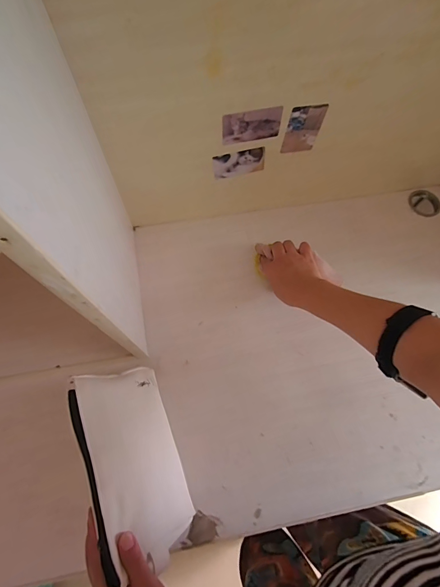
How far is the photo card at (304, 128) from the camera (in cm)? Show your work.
Endpoints: (327, 104), (281, 152)
Real size ≈ 10.2 cm
Apparent size = √((327 − 281)² + (152 − 104)²) = 66 px
Focal length ≈ 330 px
Depth = focal length × real size ÷ apparent size = 330 × 10.2 ÷ 66 = 51.0 cm
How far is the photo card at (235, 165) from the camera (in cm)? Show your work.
Endpoints: (212, 168), (264, 157)
Real size ≈ 8.7 cm
Apparent size = √((264 − 212)² + (168 − 157)²) = 53 px
Depth = focal length × real size ÷ apparent size = 330 × 8.7 ÷ 53 = 54.2 cm
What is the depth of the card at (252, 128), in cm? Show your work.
Endpoints: (222, 130), (281, 121)
Real size ≈ 8.6 cm
Apparent size = √((281 − 222)² + (130 − 121)²) = 60 px
Depth = focal length × real size ÷ apparent size = 330 × 8.6 ÷ 60 = 47.3 cm
